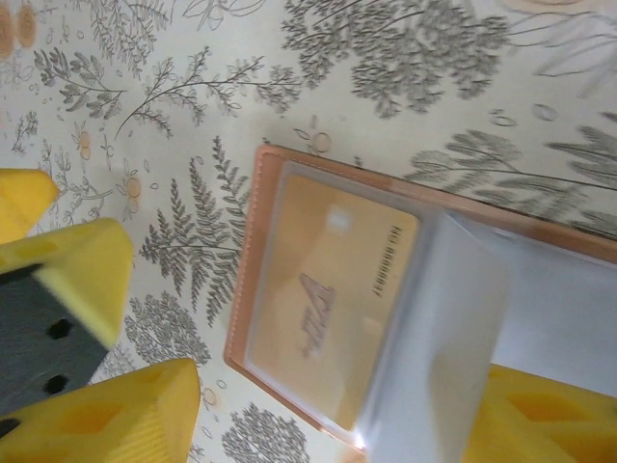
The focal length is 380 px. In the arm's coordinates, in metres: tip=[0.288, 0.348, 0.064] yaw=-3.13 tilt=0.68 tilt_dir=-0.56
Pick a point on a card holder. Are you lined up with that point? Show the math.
Card holder: at (373, 289)
Where the gripper would land if it went straight down: (387, 323)
Offset right in the image ≈ -0.005 m
Offset up in the image ≈ 0.011 m
Image right, in the arm's axes = (cos(yaw), sin(yaw)) = (cos(-3.13), sin(-3.13)) = (-1.000, -0.012)
Image up, in the arm's axes = (-sin(yaw), cos(yaw)) = (0.012, -1.000)
Move = offset right · image right + offset up · image up = -0.005 · (-1.000, -0.012) + 0.011 · (0.012, -1.000) = (0.005, -0.011) m
Goal = tip + move = (0.288, 0.348) + (0.005, -0.011) = (0.293, 0.337) m
Length of the move = √(0.005² + (-0.011)²) = 0.012 m
Lined up (within 0.02 m)? 0.012 < 0.02, so yes
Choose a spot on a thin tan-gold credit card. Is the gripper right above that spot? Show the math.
Thin tan-gold credit card: at (339, 251)
Where the gripper would land if it went straight down: (387, 323)
Offset right in the image ≈ -0.018 m
Offset up in the image ≈ 0.024 m
Image right, in the arm's axes = (cos(yaw), sin(yaw)) = (cos(-3.13), sin(-3.13)) = (-1.000, -0.012)
Image up, in the arm's axes = (-sin(yaw), cos(yaw)) = (0.012, -1.000)
Move = offset right · image right + offset up · image up = -0.018 · (-1.000, -0.012) + 0.024 · (0.012, -1.000) = (0.018, -0.024) m
Goal = tip + move = (0.288, 0.348) + (0.018, -0.024) = (0.306, 0.324) m
Length of the move = √(0.018² + (-0.024)²) = 0.030 m
Lined up (within 0.02 m)? 0.030 ≥ 0.02, so no
